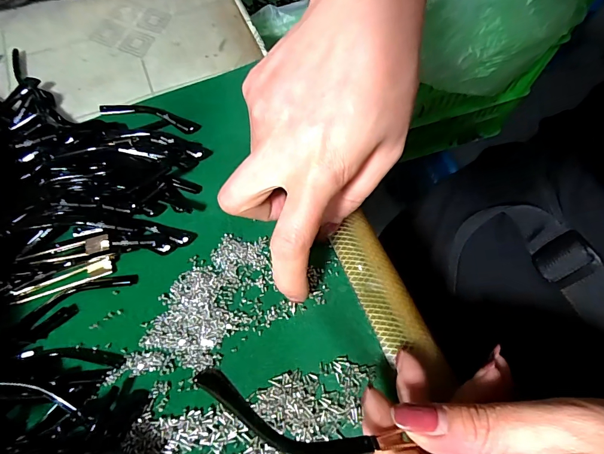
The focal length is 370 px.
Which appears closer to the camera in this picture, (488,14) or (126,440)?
(126,440)

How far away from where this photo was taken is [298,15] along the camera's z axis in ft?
1.328

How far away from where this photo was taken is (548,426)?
5.26 inches

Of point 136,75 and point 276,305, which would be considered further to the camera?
point 136,75

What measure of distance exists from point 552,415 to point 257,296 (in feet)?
0.473

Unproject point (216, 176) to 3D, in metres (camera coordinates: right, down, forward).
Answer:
(-0.057, -0.033, 0.245)

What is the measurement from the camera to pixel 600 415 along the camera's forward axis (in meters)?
0.132

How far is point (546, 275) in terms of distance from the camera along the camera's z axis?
27.0 cm

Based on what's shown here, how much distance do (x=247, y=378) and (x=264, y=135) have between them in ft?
0.414

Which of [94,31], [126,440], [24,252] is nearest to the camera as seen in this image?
[126,440]

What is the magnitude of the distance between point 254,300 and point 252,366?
0.035m

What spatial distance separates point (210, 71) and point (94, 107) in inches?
3.57

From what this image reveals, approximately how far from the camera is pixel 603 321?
0.819ft

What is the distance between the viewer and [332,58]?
167 millimetres

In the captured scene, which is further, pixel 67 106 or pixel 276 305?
pixel 67 106

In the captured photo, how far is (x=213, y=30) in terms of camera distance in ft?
1.001

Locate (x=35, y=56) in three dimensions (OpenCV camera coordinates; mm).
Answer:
(-216, -138, 298)

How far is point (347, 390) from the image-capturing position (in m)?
0.191

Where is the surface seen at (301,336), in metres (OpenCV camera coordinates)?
(0.000, 0.061, 0.204)

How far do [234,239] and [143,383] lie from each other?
0.091 meters

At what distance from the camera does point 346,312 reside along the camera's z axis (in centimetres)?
21.0

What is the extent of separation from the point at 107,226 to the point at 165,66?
0.471ft

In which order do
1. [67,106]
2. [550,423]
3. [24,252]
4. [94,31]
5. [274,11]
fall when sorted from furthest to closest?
[274,11]
[94,31]
[67,106]
[24,252]
[550,423]
